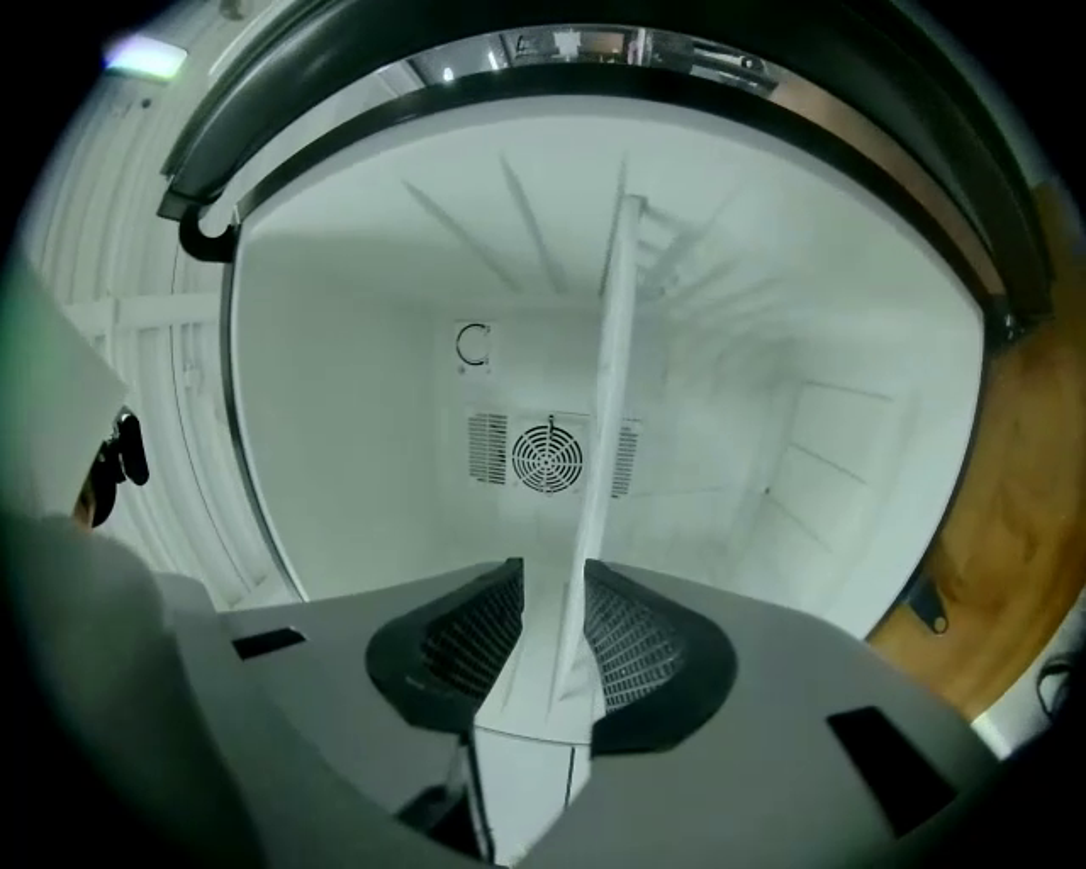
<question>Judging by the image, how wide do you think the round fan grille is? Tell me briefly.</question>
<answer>In reality, the round fan grille is 8 cm wide.</answer>
